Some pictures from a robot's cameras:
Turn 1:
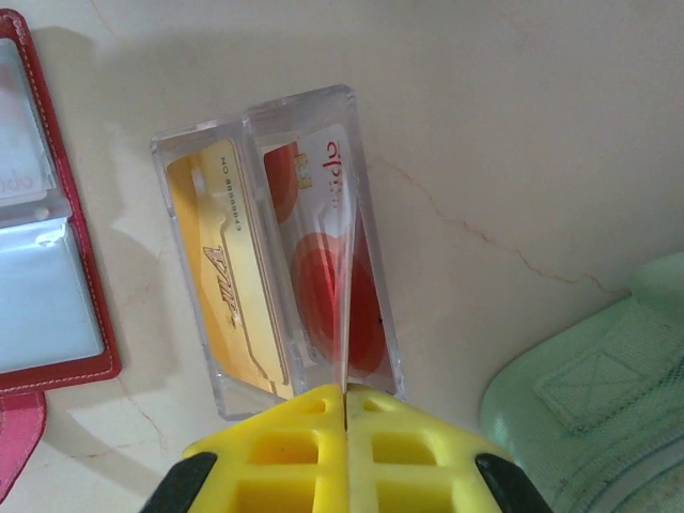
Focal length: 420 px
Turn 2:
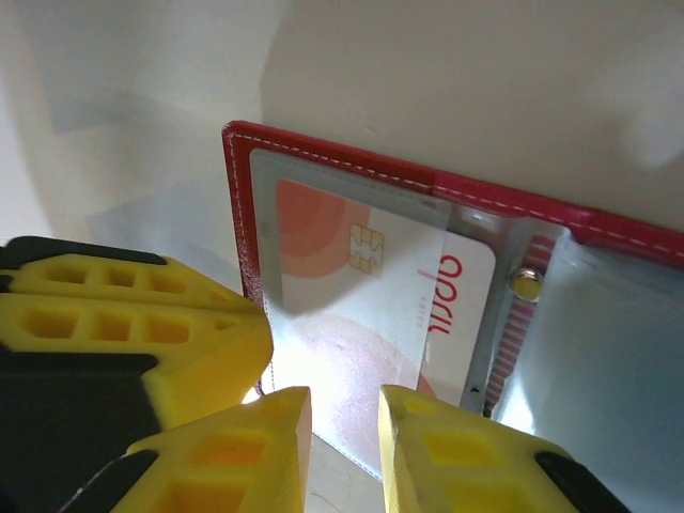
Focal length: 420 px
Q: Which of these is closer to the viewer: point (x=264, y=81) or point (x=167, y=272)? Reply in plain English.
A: Pretty sure it's point (x=264, y=81).
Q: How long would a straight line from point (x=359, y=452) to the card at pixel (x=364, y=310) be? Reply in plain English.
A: The distance is about 63mm.
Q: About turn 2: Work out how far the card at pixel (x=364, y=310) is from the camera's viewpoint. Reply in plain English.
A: That's 103mm.
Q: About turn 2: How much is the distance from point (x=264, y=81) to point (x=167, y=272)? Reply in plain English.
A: Just about 60mm.
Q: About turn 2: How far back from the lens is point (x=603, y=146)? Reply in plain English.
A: 62mm, roughly.
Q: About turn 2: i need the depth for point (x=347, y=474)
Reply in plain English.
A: 157mm or so.
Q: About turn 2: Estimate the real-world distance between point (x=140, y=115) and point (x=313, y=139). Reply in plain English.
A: roughly 82mm
